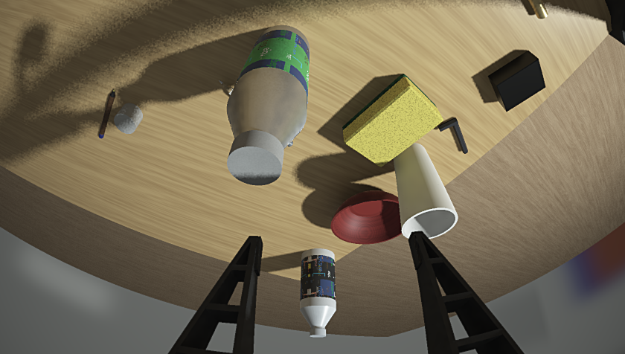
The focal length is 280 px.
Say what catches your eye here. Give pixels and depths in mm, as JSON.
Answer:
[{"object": "hex key", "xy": [457, 131], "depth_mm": 315}, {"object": "cup", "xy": [422, 195], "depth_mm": 278}, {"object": "bowl", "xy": [367, 218], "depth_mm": 458}, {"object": "cylinder", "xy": [128, 118], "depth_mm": 283}, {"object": "bottle", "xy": [268, 105], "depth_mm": 154}, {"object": "sponge", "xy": [391, 122], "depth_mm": 283}]

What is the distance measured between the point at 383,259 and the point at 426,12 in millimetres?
2198

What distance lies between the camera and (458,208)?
1.66 m

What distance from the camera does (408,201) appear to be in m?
0.29

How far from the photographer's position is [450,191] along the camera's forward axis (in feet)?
5.00

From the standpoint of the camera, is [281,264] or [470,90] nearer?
[470,90]

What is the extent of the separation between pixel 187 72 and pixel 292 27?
0.12m

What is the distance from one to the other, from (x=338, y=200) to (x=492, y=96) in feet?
0.89

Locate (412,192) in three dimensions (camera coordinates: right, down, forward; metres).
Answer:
(0.108, 0.016, 0.289)

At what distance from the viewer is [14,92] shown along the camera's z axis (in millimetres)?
249

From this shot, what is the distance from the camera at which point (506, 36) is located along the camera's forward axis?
222mm

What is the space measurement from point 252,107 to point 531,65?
0.29 m

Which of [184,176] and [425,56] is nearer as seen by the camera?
[425,56]

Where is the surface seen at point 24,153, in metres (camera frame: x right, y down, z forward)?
(-0.580, -0.047, 0.349)

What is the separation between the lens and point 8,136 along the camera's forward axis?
1.025 feet

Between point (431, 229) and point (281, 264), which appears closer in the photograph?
point (431, 229)

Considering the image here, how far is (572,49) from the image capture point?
212 mm

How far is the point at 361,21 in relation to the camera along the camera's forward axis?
230 millimetres
